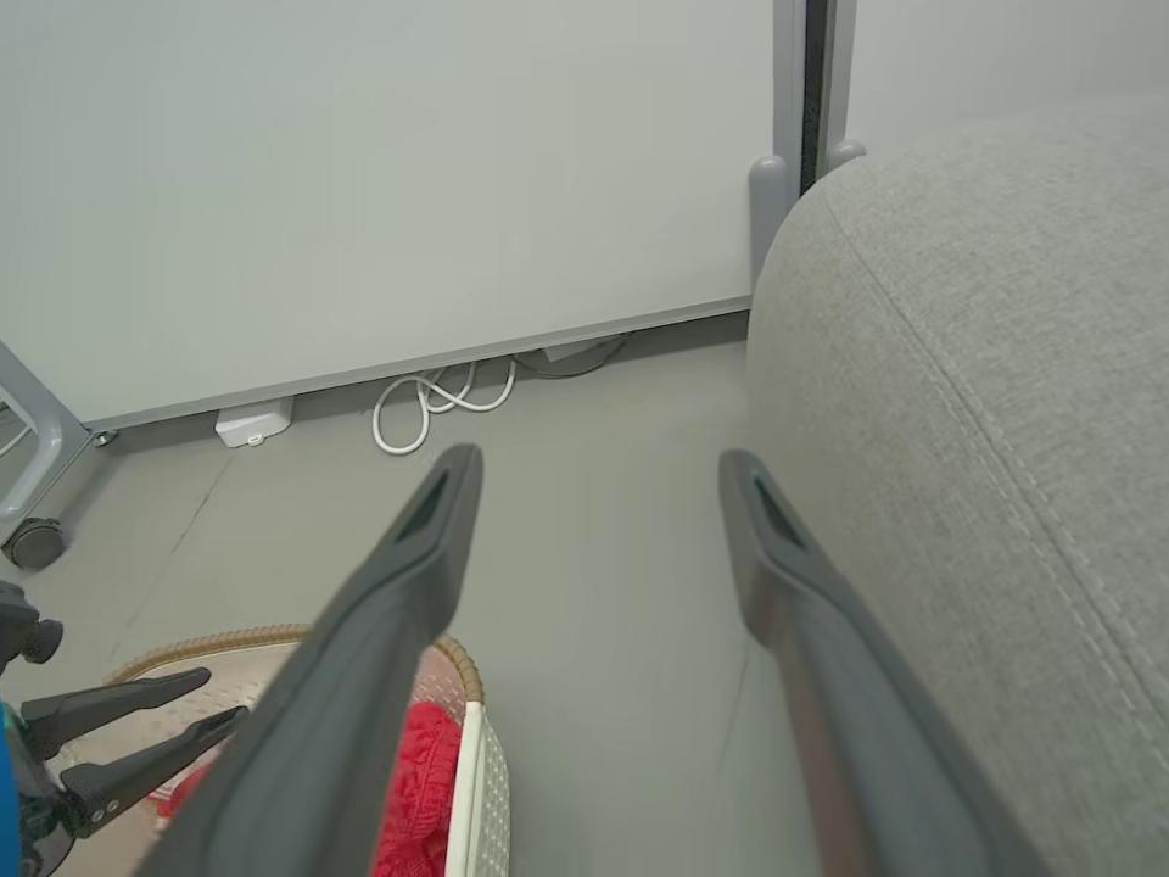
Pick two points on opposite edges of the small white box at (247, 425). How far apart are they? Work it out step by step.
Actual span ≈ 10.0 cm
Endpoints: (216, 432), (292, 417)
Span in pixels = √((292 - 216)² + (432 - 417)²) = 77 px
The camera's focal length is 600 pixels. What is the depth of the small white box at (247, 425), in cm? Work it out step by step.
Distance from the camera = focal length × actual span / span in pixels = 600 × 10.0 / 77 = 77.9 cm
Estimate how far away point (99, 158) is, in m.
0.566
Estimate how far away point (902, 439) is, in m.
0.212
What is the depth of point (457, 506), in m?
0.089
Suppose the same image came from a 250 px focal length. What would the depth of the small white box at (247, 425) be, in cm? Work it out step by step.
Distance from the camera = focal length × actual span / span in pixels = 250 × 10.0 / 77 = 32.5 cm
